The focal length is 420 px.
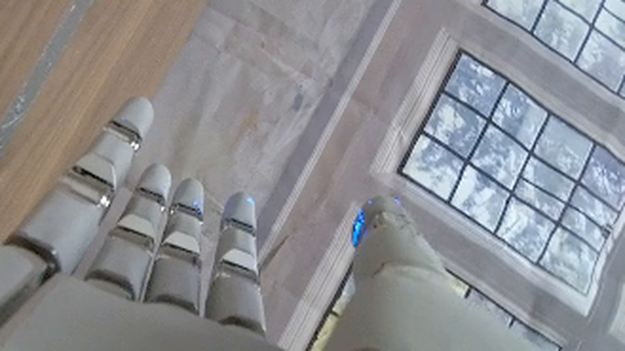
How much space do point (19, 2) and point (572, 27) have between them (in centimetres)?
65.3

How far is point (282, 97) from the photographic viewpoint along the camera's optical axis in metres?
0.523

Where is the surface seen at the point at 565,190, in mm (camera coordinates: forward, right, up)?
(609, 289, -21)

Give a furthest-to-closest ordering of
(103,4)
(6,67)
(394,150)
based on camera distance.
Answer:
1. (394,150)
2. (103,4)
3. (6,67)

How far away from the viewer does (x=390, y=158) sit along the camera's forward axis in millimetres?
544

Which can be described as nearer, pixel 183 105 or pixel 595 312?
pixel 183 105

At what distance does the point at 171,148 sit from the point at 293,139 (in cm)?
14.4

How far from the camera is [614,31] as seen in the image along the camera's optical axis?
26.21 inches

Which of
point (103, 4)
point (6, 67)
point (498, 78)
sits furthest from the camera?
point (498, 78)

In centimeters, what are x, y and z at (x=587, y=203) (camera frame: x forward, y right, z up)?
(61.7, 31.7, -3.7)

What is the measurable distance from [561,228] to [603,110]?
5.88 inches

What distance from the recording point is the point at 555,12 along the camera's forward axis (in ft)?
2.109

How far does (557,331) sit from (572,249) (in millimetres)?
92

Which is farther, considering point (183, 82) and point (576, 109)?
point (576, 109)

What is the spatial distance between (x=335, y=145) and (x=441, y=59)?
0.547ft

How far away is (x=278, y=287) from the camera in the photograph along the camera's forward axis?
1.572ft

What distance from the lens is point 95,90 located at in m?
0.299

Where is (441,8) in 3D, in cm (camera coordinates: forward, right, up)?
(59.8, 14.6, 18.8)

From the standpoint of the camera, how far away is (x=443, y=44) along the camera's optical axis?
1.933ft

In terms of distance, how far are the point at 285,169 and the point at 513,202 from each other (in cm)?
27.6

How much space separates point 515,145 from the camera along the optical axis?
59.6 cm

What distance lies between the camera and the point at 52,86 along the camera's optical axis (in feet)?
0.761

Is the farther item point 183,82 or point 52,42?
point 183,82
